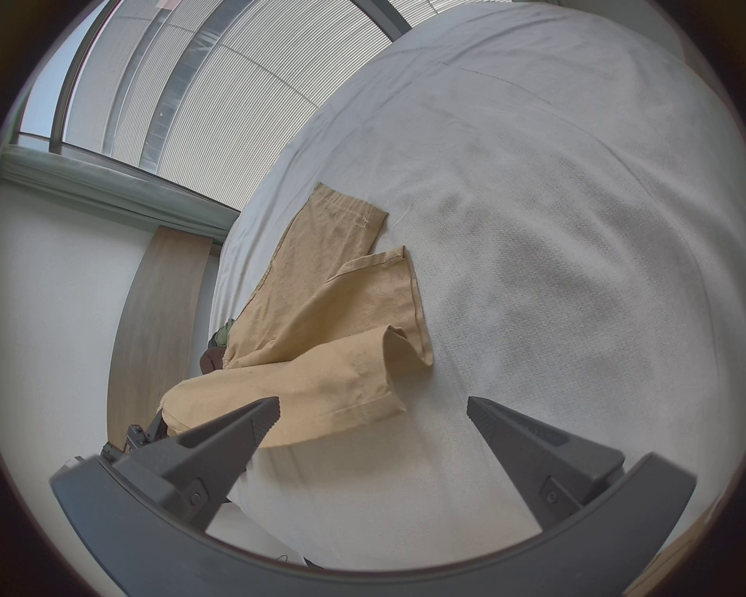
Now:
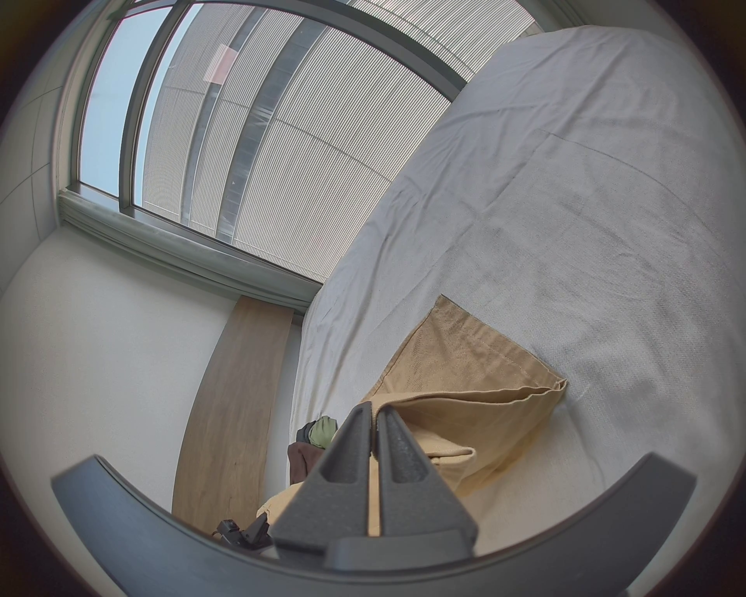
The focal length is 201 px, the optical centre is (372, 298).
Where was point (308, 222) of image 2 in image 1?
[230, 145]
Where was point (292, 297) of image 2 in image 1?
[211, 225]
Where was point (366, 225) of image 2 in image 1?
[286, 148]
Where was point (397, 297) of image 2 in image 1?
[292, 196]
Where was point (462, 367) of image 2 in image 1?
[321, 228]
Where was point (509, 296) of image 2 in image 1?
[362, 170]
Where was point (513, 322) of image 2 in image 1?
[360, 186]
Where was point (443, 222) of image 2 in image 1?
[338, 132]
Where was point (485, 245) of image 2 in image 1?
[359, 141]
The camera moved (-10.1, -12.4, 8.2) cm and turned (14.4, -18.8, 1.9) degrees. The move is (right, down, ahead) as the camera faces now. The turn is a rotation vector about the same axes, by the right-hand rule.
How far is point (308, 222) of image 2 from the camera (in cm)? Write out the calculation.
Match in image 1: (230, 145)
Lens distortion: too large to triangulate
Estimated depth ≈ 109.6 cm
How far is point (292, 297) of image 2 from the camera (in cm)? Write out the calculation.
Match in image 1: (211, 225)
Lens distortion: too large to triangulate
Estimated depth ≈ 128.5 cm
